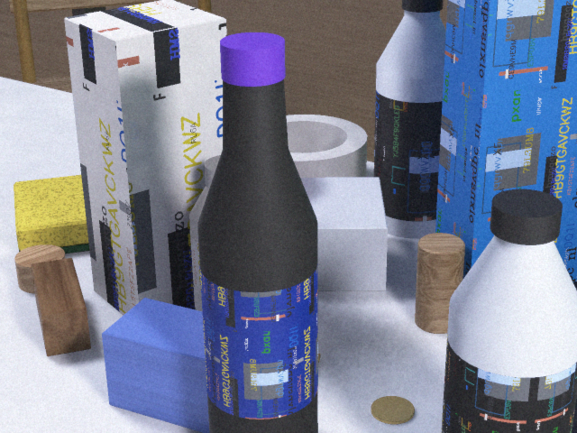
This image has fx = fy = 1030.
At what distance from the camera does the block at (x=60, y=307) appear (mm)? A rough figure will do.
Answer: ~650 mm
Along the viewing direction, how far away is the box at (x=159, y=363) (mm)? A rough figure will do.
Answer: ~576 mm
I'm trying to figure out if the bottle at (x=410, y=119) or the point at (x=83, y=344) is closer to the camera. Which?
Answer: the point at (x=83, y=344)
